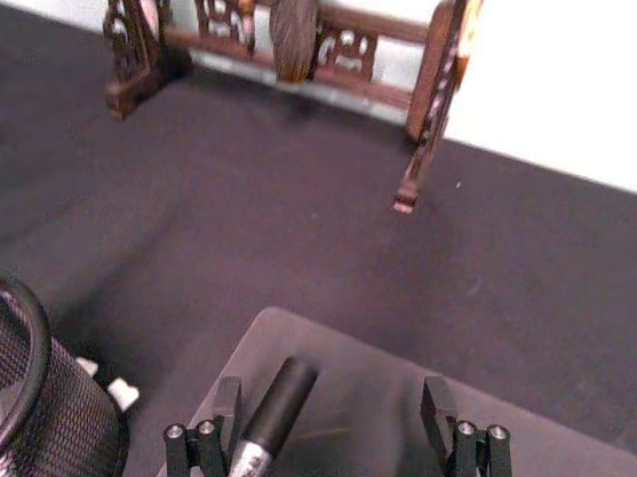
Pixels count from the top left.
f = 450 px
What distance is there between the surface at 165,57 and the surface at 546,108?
Close to 12.3in.

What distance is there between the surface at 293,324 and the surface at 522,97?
Close to 9.3in.

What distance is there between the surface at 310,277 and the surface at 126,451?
Close to 5.3in.

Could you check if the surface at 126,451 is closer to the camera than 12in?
Yes.

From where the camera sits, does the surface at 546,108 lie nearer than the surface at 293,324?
No.

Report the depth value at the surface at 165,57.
Somewhere near 15.4in.

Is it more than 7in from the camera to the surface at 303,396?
Yes.

